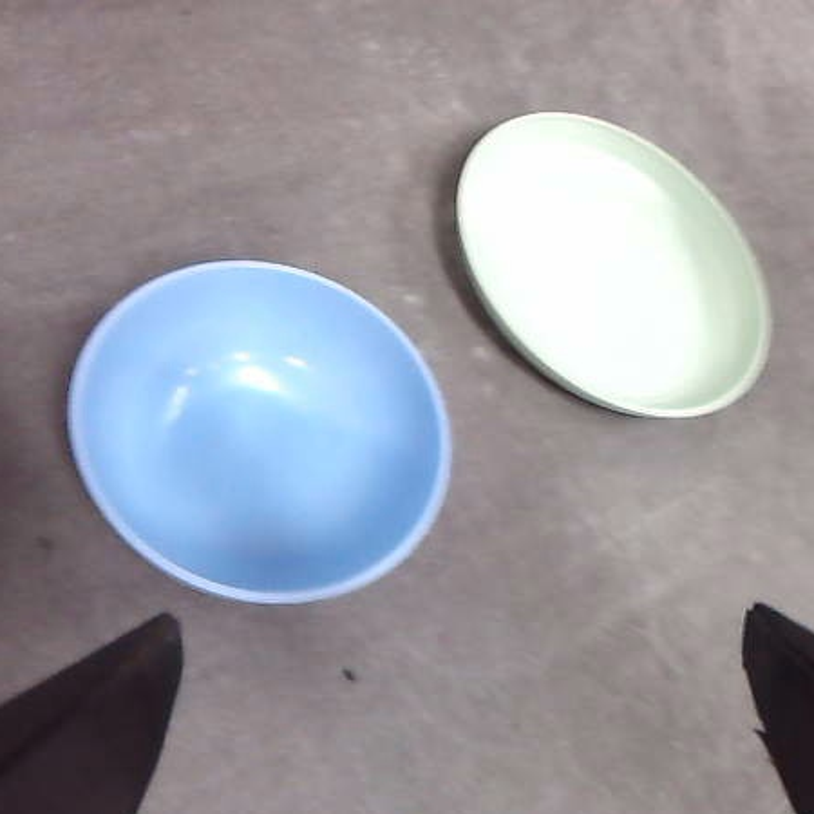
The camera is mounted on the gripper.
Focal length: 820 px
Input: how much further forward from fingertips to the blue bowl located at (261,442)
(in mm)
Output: Roughly 219 millimetres ahead of the tips.
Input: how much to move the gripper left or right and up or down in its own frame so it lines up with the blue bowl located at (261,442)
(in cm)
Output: The gripper should go 8.8 centimetres to the left and 5.4 centimetres down.
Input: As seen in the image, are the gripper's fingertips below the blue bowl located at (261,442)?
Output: Yes.
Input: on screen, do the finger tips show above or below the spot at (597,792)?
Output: In the camera image, the finger tips are above the spot at (597,792).
